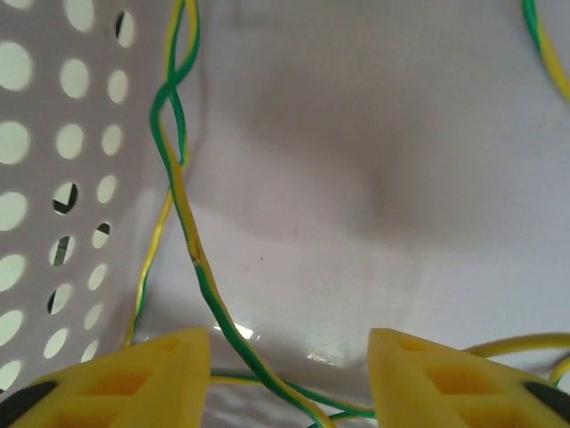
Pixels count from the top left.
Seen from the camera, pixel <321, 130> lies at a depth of 11 centimetres.
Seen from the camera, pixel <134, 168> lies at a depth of 12 centimetres.
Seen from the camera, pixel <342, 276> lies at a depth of 12 centimetres.
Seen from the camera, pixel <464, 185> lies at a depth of 11 centimetres.
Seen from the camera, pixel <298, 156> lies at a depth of 11 centimetres.
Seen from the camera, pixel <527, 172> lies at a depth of 10 centimetres.
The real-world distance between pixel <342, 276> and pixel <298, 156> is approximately 4 centimetres.
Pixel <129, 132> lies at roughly 11 centimetres from the camera.
